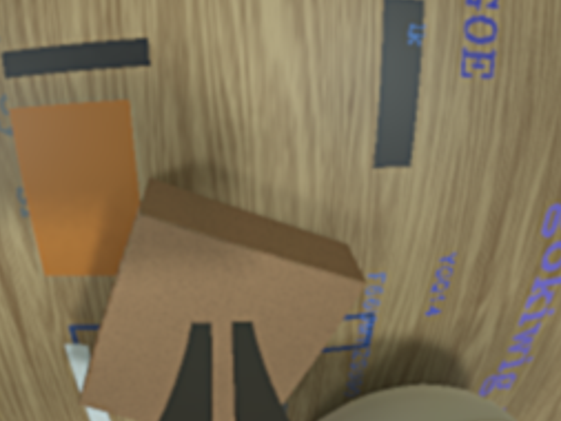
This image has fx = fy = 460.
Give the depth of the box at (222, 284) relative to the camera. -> 169mm
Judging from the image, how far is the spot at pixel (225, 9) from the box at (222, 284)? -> 101mm
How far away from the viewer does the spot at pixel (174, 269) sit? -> 163mm
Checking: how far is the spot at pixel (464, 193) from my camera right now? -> 205mm
